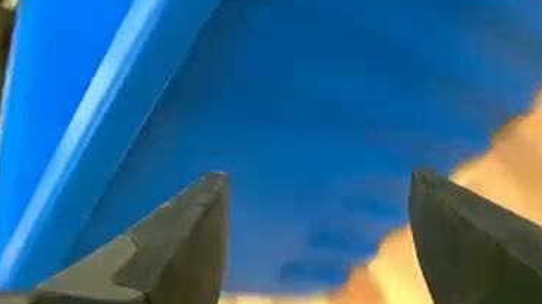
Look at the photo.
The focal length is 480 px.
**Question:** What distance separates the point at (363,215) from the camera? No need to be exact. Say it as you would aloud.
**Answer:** two hundred sixty-seven millimetres

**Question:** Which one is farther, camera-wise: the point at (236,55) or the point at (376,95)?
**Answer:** the point at (376,95)

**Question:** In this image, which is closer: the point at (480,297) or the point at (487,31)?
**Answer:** the point at (480,297)

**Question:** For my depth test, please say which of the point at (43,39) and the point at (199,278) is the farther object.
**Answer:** the point at (43,39)

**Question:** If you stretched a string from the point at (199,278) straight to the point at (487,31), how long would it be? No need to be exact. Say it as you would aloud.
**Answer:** one hundred sixty-five millimetres

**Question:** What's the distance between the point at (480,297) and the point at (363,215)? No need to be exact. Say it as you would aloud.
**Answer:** one hundred ninety-one millimetres

